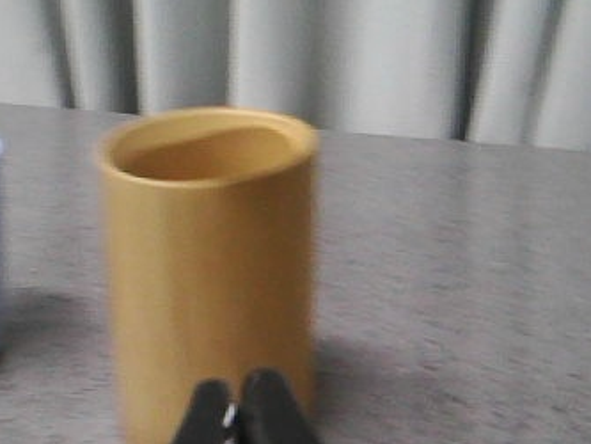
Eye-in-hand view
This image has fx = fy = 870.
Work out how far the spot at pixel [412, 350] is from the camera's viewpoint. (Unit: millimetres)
Somewhere near 423 millimetres.

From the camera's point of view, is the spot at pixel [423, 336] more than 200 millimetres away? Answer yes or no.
yes

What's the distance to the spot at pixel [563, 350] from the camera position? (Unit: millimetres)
The depth is 423 millimetres.

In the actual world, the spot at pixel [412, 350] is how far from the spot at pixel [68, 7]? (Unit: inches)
Estimated: 18.9 inches.

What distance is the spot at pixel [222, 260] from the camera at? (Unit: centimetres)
Roughly 28.9 centimetres.

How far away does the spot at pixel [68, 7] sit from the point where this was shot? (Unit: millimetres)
I'd estimate 747 millimetres.

